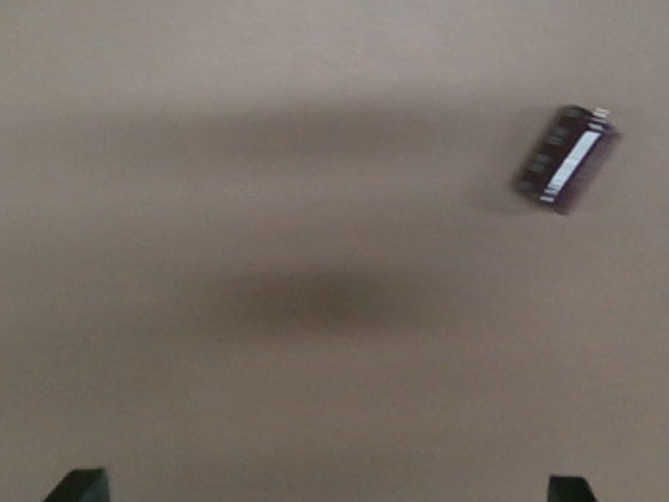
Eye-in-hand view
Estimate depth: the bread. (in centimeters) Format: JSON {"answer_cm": null}
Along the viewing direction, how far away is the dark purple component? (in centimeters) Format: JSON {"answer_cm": 36.6}
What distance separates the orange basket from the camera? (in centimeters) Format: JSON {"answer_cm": null}
